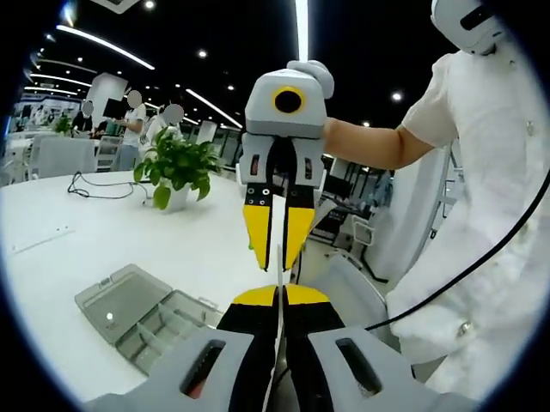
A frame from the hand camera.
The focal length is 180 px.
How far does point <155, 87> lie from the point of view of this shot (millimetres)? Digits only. 3405
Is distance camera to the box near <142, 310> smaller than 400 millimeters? Yep.
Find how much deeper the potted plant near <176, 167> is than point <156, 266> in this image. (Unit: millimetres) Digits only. 239
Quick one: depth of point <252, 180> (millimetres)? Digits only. 149
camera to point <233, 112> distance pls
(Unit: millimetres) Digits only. 4679
